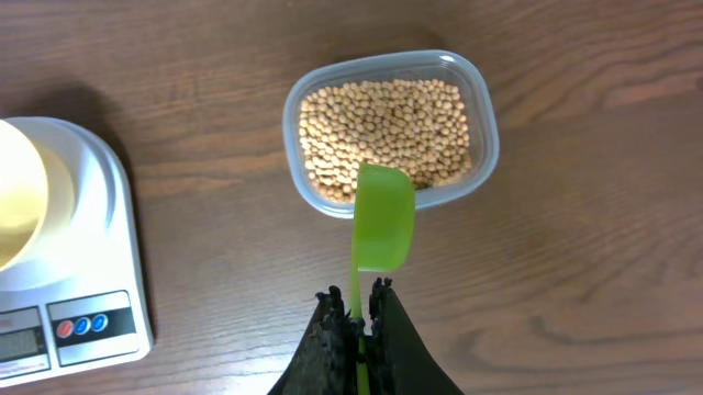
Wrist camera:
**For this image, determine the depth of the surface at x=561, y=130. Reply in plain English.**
The camera is 355 mm from the surface at x=561, y=130.

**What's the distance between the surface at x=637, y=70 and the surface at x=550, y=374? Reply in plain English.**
Roughly 319 mm in a straight line.

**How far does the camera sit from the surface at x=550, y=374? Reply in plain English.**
The depth is 331 mm.

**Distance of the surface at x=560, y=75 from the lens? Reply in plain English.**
Close to 361 mm.

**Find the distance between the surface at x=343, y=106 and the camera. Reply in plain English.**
290 mm from the camera.

